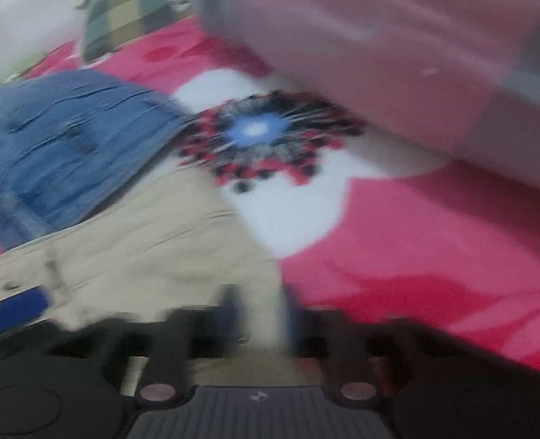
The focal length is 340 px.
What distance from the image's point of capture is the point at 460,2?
3.71 inches

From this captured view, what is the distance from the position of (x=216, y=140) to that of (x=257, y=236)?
3.65 inches

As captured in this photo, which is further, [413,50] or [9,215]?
[9,215]

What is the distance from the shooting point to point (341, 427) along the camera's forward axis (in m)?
0.049

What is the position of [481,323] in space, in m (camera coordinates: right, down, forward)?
(0.092, 0.045, 0.124)

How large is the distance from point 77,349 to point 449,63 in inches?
6.49

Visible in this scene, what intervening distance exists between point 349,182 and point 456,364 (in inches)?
5.26

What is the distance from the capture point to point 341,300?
0.148m

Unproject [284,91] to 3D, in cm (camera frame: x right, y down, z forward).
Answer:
(1.1, -9.8, 25.0)

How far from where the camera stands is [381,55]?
151 mm

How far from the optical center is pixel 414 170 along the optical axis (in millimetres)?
178

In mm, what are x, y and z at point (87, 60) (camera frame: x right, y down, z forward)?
(-295, -257, 458)

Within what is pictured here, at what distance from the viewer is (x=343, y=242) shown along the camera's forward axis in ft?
0.542

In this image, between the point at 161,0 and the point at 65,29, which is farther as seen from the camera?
the point at 65,29

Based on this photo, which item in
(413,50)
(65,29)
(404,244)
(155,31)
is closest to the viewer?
(413,50)

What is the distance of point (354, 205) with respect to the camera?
0.576 ft

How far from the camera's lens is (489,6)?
3.36 inches

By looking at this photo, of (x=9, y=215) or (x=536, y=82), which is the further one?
(x=9, y=215)

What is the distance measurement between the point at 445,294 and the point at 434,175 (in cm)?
6.9

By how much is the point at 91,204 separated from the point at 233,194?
0.097 metres

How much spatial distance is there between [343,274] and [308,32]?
0.140 meters

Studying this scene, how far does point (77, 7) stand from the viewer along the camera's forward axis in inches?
20.82

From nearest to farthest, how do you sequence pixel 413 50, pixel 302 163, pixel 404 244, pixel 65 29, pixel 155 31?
1. pixel 413 50
2. pixel 404 244
3. pixel 302 163
4. pixel 155 31
5. pixel 65 29
